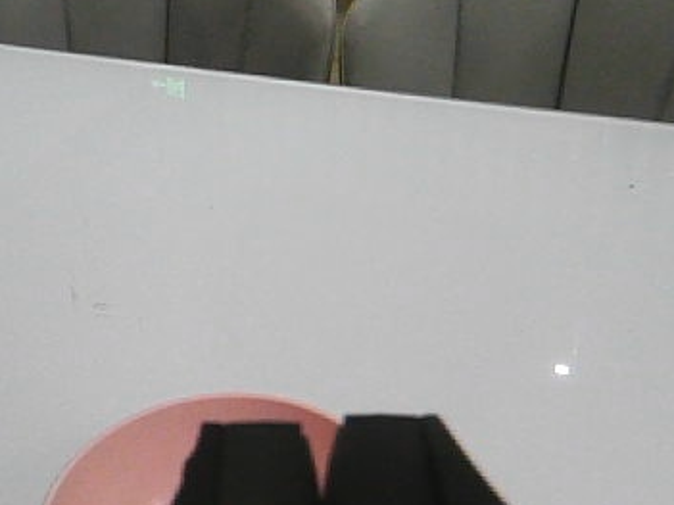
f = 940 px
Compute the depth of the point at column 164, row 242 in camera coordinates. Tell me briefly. The point at column 164, row 242 sits about 0.629 m away.
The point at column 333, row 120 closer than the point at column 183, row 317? No
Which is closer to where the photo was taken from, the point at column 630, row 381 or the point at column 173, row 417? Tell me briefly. The point at column 173, row 417, I think.
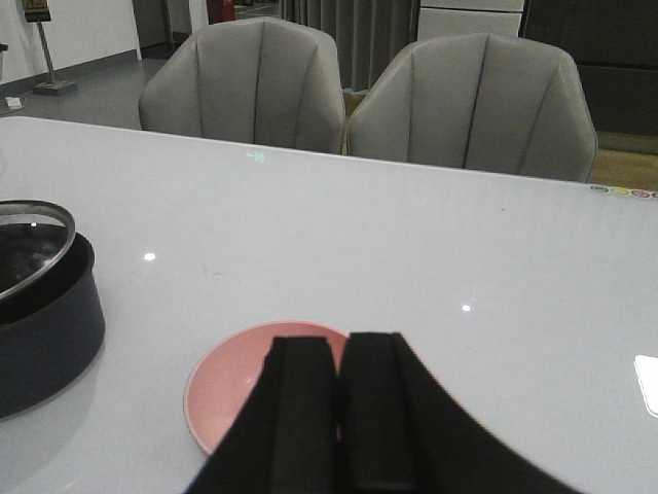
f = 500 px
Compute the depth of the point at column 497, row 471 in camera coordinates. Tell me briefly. The point at column 497, row 471 sits about 0.069 m away.
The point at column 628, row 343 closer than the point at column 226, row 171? Yes
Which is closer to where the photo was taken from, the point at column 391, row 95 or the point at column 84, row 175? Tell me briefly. The point at column 84, row 175, I think.
